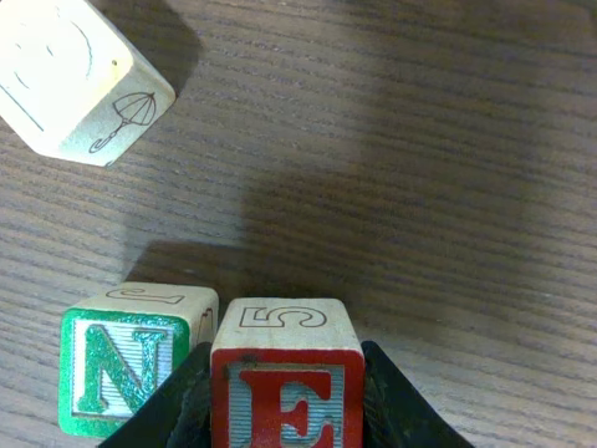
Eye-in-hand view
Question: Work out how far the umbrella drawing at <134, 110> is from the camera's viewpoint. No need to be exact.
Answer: approximately 10 cm

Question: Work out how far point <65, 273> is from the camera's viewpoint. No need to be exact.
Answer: approximately 12 cm

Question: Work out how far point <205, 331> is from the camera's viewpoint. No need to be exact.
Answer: approximately 10 cm

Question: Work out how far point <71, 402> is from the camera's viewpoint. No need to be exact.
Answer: approximately 9 cm

